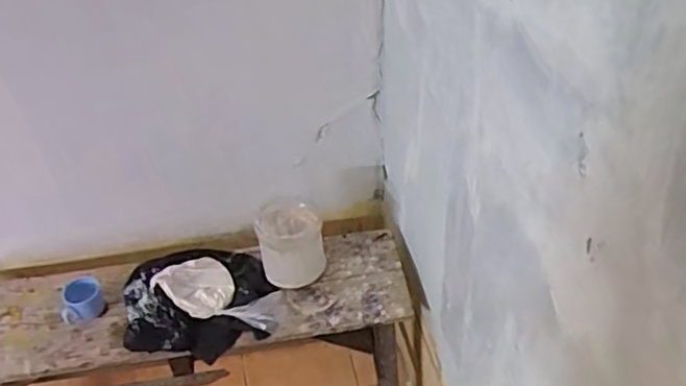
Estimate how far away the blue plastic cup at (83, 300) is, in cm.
143.8
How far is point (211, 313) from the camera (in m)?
1.391
